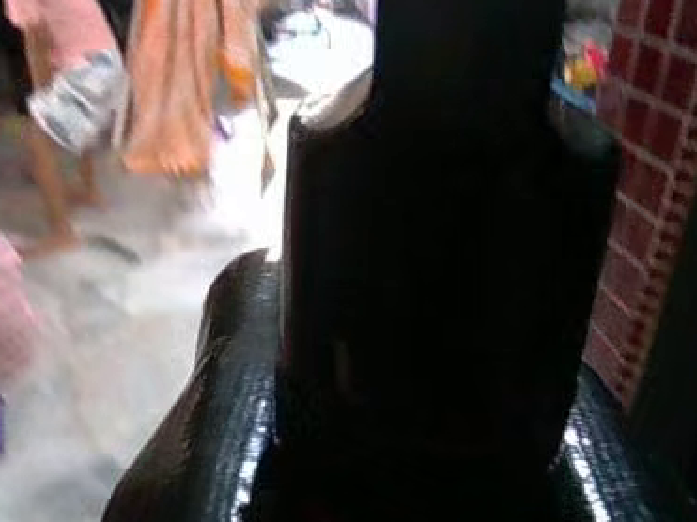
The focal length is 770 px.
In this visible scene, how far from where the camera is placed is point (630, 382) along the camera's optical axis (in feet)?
2.515

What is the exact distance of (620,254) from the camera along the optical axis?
2.511 feet

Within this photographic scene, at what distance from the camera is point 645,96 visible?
2.364 ft

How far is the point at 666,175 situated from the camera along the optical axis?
690 millimetres

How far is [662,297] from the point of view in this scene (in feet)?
2.353

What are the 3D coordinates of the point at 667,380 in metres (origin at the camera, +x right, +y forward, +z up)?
(0.312, 0.754, -0.117)

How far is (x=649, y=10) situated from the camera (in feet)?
2.330

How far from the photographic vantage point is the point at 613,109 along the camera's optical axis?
2.551 feet

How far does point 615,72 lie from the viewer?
77.3 cm

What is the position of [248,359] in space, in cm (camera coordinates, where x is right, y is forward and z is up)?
(-0.9, 6.9, -0.9)

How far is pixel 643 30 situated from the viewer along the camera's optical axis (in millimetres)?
722

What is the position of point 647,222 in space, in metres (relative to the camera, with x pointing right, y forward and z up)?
(0.277, 0.721, 0.036)
